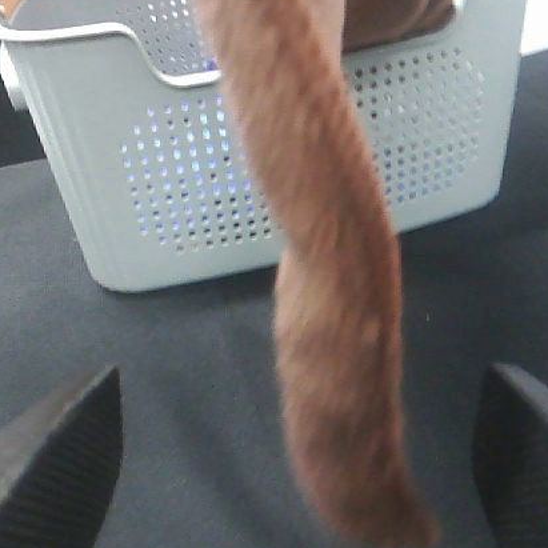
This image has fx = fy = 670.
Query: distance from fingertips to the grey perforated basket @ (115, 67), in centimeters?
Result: Around 22.2 cm to the grey perforated basket @ (115, 67).
